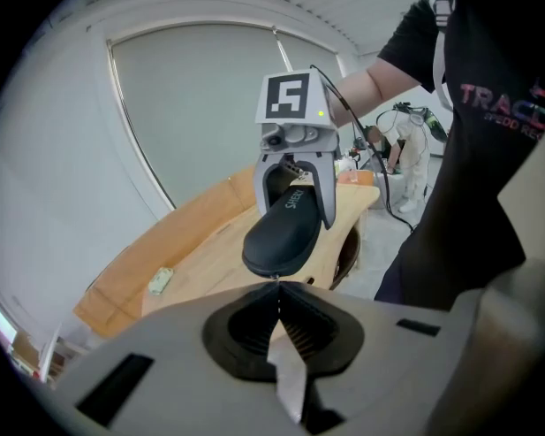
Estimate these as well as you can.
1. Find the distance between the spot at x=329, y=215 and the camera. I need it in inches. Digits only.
5.9
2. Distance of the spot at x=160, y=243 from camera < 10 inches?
no
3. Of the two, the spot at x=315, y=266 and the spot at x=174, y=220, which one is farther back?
spot at x=174, y=220
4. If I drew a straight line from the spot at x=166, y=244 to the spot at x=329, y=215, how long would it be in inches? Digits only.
35.2
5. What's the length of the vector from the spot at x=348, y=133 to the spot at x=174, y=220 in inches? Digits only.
117.6
